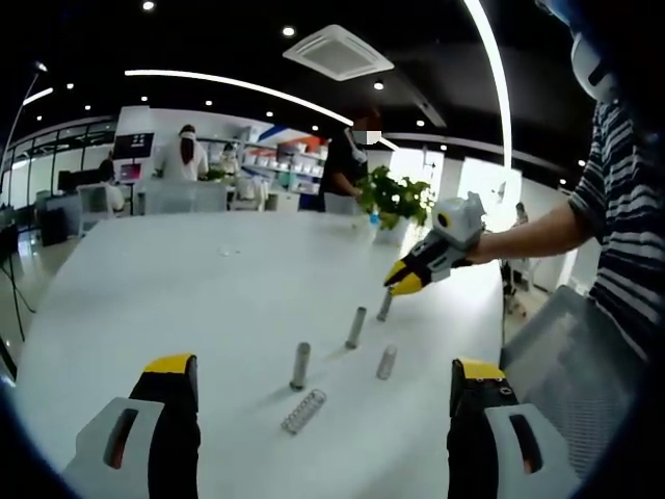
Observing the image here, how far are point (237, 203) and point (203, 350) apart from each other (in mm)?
2790

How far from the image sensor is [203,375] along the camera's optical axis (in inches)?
6.93

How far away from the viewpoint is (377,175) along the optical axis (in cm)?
92.6

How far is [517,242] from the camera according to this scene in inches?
10.80

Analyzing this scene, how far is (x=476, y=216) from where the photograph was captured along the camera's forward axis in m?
0.26

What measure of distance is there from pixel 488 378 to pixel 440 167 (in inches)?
225.50

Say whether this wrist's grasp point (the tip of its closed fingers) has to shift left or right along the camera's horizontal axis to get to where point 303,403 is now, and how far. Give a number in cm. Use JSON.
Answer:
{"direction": "left", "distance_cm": 2.7}

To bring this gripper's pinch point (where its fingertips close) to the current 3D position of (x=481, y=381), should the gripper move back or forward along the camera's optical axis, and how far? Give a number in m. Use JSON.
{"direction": "back", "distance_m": 0.045}

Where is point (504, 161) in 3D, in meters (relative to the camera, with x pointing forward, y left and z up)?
(3.406, -3.916, 2.156)

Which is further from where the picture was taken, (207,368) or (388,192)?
(388,192)

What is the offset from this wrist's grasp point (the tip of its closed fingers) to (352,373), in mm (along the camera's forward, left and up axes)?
(112, -23, -74)

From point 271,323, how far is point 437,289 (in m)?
0.43

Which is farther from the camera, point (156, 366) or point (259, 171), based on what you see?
point (259, 171)

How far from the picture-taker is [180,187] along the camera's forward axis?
88.1cm

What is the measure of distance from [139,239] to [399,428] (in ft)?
2.42

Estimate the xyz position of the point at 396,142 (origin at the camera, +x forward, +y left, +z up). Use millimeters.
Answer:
(5229, -1826, 3135)

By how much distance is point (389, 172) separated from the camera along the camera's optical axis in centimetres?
89.8

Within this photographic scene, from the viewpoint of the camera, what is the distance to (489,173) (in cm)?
371.3

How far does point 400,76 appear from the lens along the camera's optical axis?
243.8 cm

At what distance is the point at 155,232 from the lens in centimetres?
56.0

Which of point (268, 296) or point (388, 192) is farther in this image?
point (388, 192)

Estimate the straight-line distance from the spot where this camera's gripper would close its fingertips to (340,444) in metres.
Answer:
0.10

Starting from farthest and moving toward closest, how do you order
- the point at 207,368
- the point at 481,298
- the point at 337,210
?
the point at 337,210, the point at 481,298, the point at 207,368

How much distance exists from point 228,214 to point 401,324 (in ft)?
3.10

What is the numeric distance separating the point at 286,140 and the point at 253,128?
91.0 centimetres

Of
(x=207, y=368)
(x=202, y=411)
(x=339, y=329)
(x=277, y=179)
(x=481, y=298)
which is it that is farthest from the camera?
(x=277, y=179)

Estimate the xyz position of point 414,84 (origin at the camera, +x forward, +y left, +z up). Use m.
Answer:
(2.577, -1.386, 2.836)
